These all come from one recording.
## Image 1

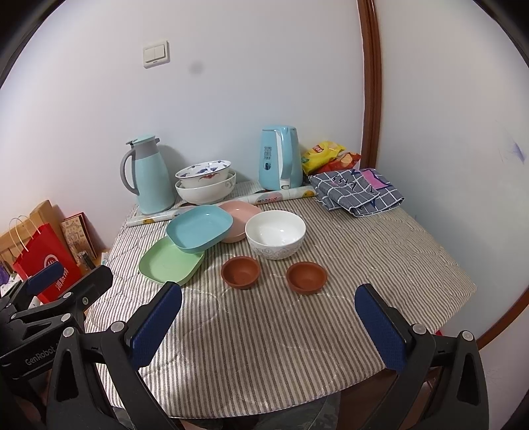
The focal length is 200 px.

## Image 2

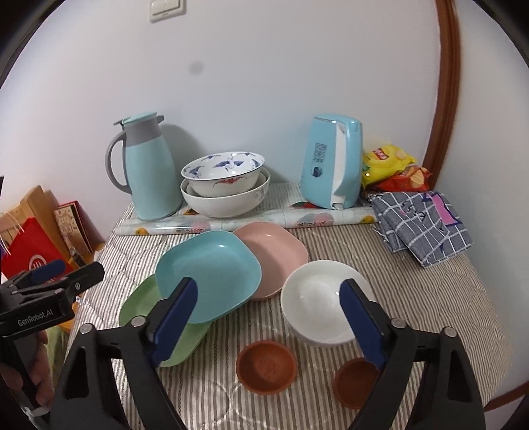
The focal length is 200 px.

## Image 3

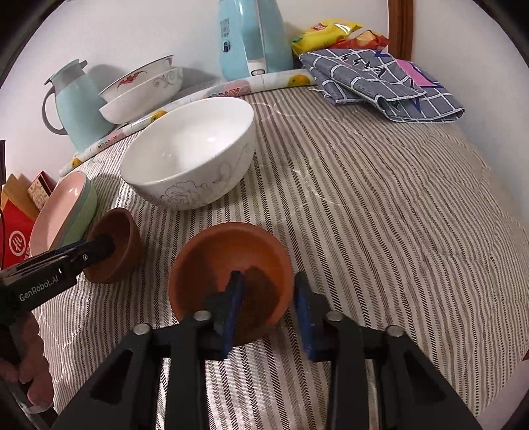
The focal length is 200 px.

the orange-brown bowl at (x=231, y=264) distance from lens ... 13 cm
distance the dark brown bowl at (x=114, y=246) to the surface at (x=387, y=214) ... 24 cm
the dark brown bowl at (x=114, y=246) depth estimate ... 15 cm
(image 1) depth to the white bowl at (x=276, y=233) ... 46 cm
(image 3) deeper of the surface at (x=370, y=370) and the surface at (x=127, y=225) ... the surface at (x=127, y=225)
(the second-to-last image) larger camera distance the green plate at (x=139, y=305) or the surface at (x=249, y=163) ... the surface at (x=249, y=163)
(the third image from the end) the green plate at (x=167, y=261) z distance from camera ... 41 cm
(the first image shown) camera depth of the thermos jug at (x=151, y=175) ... 52 cm
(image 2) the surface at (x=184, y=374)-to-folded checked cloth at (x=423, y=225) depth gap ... 16 cm
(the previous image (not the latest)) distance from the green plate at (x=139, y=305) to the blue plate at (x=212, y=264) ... 15 cm
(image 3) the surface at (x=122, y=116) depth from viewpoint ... 26 cm
